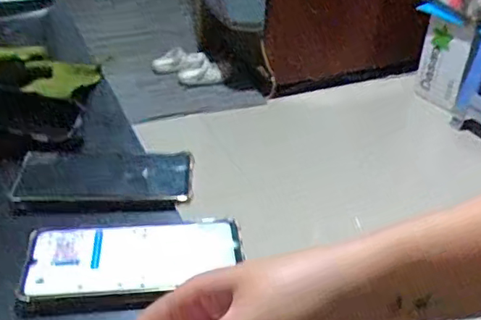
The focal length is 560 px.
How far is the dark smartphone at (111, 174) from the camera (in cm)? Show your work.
Opposite edges: (16, 177), (191, 176)
Real size across the view ≈ 16.3 cm
Size in the image = √((191 - 16)² + (177 - 176)²) = 175 px
Depth = focal length × real size / size in the image = 560 × 16.3 / 175 = 52.2 cm
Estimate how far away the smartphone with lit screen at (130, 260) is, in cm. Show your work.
Opposite edges: (24, 268), (243, 253)
Real size across the view ≈ 17.1 cm
Size in the image = √((243 - 24)² + (268 - 253)²) = 220 px
Depth = focal length × real size / size in the image = 560 × 17.1 / 220 = 43.5 cm
